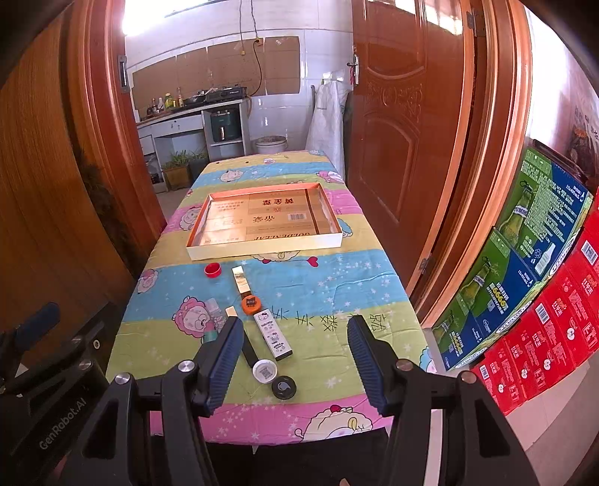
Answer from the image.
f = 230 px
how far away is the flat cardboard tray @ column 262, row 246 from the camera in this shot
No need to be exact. It's roughly 42 centimetres from the lens.
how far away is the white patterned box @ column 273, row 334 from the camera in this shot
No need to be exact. It's roughly 30 centimetres from the lens.
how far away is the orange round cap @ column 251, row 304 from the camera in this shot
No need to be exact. It's roughly 33 centimetres from the lens.
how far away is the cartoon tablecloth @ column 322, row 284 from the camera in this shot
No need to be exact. It's roughly 37 centimetres from the lens.
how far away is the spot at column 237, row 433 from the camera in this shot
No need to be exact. It's roughly 21 centimetres from the lens.
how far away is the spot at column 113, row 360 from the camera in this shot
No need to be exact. It's roughly 26 centimetres from the lens.
